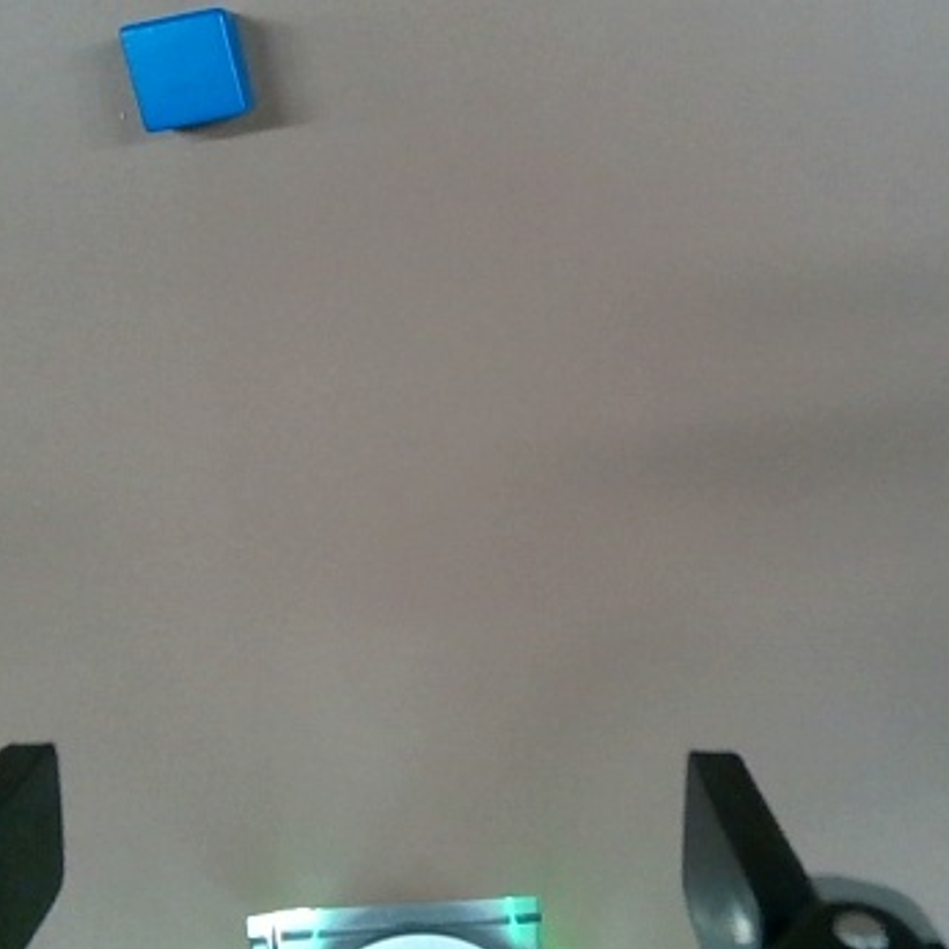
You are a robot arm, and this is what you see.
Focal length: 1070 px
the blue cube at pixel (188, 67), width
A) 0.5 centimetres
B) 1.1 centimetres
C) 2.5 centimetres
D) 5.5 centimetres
D) 5.5 centimetres
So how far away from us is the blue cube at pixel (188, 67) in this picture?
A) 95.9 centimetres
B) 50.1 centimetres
B) 50.1 centimetres
